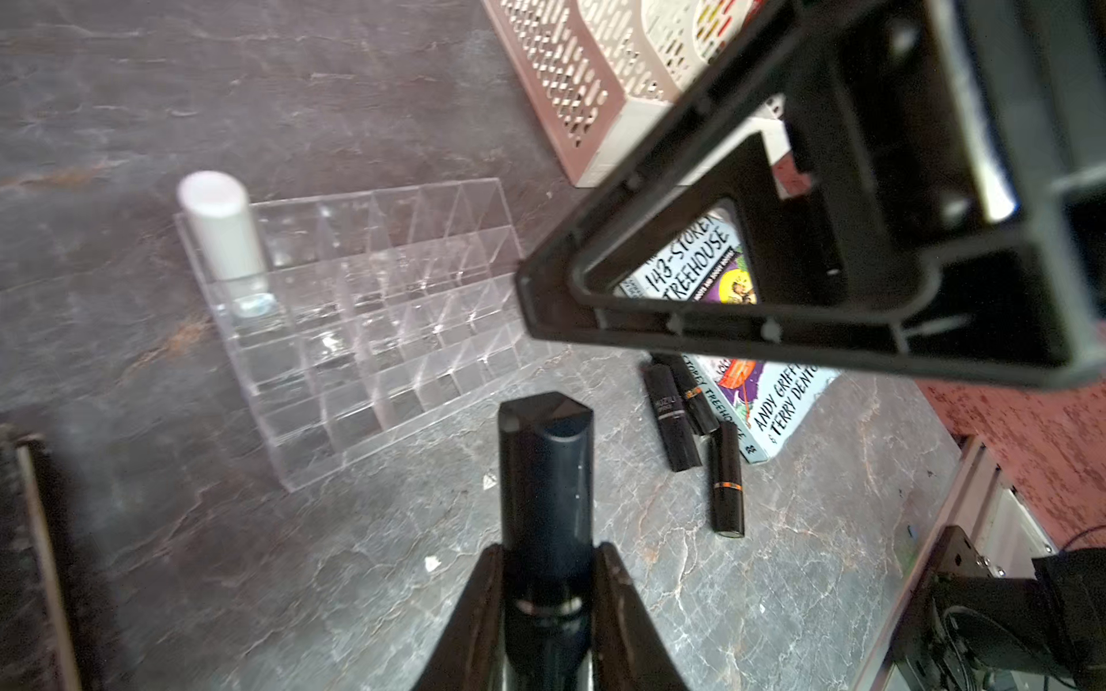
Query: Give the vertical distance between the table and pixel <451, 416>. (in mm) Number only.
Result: 0
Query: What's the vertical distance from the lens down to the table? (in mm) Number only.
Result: 228
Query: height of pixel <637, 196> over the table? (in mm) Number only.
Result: 188
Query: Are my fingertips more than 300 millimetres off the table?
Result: nope
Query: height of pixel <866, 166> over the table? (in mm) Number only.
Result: 213
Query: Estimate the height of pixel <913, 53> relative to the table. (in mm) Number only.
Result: 223
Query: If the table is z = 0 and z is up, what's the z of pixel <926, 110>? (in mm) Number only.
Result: 221
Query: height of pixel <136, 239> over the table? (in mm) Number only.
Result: 0
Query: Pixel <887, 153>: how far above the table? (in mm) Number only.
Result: 215
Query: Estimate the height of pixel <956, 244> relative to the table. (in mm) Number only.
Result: 216
